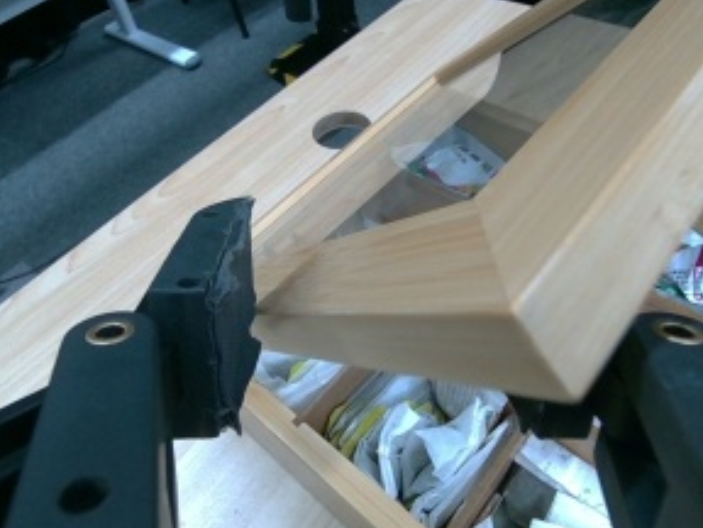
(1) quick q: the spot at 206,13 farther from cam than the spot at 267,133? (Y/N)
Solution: Y.
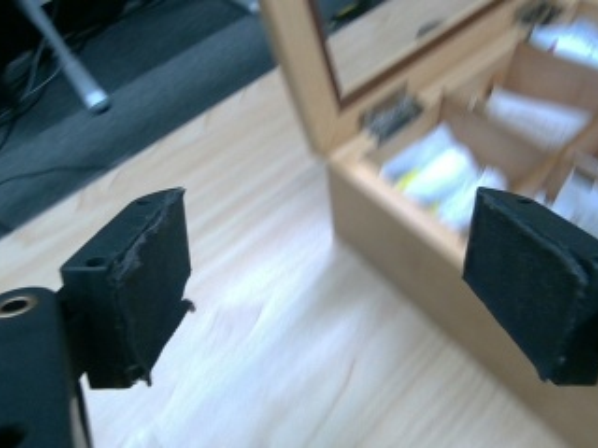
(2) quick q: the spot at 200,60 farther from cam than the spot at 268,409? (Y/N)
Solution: Y.
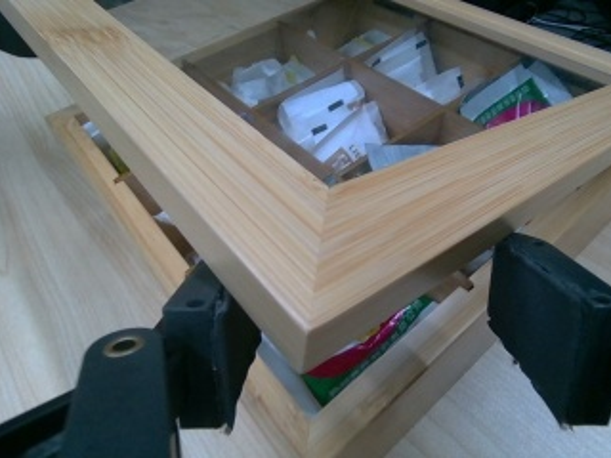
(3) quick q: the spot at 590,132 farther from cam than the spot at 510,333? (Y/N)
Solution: Y.
